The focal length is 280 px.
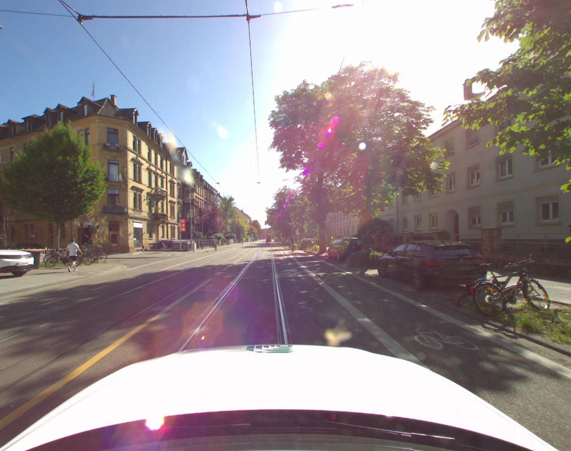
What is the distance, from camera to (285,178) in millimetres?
21159

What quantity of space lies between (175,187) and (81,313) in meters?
47.6

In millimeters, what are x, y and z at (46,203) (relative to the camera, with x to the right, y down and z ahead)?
(-14701, -1333, 16517)

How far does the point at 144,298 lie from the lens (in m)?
6.95

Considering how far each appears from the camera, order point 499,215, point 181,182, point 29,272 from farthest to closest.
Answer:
point 181,182
point 499,215
point 29,272

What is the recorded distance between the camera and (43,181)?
53.6 feet

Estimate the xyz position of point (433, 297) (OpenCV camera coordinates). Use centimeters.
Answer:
(376, 183, 754)

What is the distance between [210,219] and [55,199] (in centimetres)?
4313

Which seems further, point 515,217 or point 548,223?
point 515,217

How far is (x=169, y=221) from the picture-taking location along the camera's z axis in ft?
151

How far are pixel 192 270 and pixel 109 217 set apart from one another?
24.0 meters

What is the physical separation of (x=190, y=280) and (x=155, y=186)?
34622 mm

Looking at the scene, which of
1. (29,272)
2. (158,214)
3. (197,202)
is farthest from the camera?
(197,202)

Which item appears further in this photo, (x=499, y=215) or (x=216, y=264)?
(x=499, y=215)

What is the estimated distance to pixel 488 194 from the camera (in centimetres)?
2078

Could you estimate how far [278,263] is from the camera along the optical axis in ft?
55.6

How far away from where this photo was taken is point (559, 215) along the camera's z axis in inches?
625

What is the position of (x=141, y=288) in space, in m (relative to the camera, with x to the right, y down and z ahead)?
(-4.61, 1.98, 8.67)

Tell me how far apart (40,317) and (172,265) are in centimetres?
1113

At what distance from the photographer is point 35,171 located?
16.5m

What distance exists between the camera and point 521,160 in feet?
60.0

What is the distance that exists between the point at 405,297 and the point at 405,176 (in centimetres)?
834

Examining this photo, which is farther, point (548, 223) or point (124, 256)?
point (124, 256)
